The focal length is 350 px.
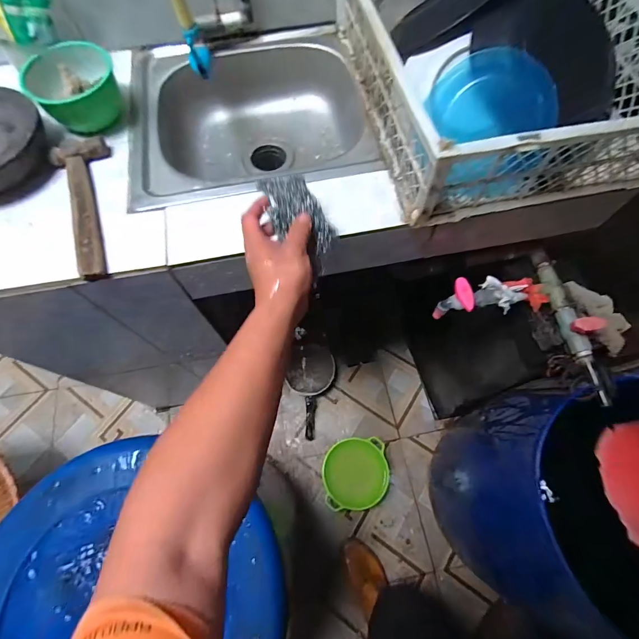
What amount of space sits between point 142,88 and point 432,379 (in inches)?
44.33

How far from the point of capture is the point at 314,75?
0.726m

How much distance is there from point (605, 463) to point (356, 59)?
75.9cm

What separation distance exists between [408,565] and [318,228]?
3.770 feet

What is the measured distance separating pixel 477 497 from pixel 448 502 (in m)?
0.165

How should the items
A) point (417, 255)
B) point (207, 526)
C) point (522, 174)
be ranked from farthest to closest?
point (417, 255) → point (522, 174) → point (207, 526)

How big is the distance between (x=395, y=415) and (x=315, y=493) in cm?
39.3

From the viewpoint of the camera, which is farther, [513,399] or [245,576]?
[513,399]

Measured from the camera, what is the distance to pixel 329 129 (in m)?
0.754

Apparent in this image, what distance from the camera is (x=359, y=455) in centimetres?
116.6

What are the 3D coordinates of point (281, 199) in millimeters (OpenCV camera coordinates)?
(-45, -143, 421)

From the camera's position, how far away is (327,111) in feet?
2.458

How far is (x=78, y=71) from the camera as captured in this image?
586 millimetres

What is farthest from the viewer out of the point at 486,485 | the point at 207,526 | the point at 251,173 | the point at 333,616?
the point at 333,616

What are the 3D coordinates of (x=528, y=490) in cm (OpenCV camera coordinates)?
(31.9, 26.1, 54.1)

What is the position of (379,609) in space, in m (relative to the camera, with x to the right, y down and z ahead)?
(0.148, 0.709, 0.868)

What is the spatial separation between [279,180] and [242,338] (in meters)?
0.227

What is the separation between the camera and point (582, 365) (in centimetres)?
59.8

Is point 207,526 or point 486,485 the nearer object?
point 207,526

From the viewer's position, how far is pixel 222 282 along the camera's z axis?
0.578m

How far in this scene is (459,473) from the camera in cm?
76.9

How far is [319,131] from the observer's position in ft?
2.493

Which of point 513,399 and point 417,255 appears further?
point 513,399
